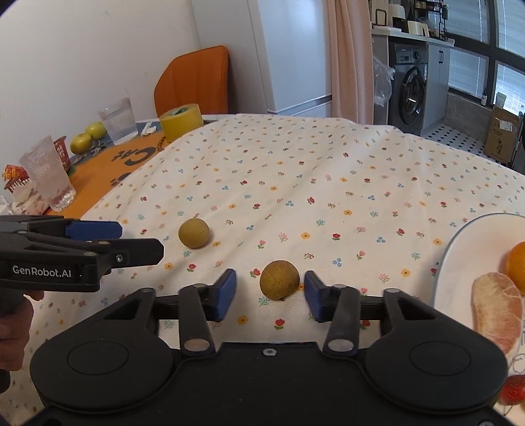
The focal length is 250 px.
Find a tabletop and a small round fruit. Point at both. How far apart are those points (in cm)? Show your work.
Tabletop: pixel (328, 183), depth ≈ 24.2 cm
Small round fruit: pixel (279, 279), depth ≈ 15.6 cm
Difference in the image plane ≈ 9.1 cm
Depth difference = 24.2 − 15.6 = 8.6 cm
Distance = √(difference in the image plane² + depth difference²) = √(9.1² + 8.6²) = 12.5 cm
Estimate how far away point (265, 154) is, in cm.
31.6
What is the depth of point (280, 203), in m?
0.229
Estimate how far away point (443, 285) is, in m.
0.112
